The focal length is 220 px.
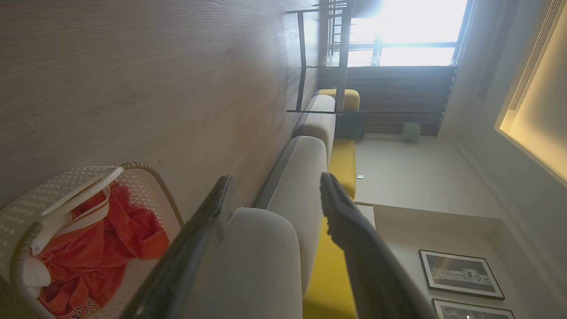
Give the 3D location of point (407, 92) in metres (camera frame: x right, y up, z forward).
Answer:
(2.286, 1.082, 3.874)

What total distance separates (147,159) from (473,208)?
11.012 feet

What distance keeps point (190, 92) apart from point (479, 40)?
4.397 m

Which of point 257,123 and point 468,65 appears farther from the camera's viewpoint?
point 468,65

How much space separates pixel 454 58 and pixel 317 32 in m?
2.443

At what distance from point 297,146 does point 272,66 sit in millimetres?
655

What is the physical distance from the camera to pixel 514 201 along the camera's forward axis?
8.271 feet

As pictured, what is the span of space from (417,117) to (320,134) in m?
2.992

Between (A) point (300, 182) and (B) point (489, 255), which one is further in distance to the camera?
(B) point (489, 255)

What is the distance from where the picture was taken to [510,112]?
2.573m

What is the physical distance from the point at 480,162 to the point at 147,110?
4361 mm

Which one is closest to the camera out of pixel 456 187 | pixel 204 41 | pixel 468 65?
pixel 204 41

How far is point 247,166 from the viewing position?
1154 mm

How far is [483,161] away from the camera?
3164mm

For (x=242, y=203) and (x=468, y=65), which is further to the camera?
(x=468, y=65)

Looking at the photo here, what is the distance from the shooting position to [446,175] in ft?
10.152

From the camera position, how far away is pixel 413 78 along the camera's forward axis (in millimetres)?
3736

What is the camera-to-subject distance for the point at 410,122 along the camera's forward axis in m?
4.083

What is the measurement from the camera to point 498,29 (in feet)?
9.574

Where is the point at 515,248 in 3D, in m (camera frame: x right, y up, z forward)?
(2.468, -1.025, 2.119)

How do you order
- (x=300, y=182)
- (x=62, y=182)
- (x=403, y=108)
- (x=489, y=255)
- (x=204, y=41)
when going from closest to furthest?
(x=62, y=182), (x=204, y=41), (x=300, y=182), (x=489, y=255), (x=403, y=108)

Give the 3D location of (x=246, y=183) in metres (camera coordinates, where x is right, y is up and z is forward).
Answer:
(-0.191, -0.169, 1.151)

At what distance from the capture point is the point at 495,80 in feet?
9.769
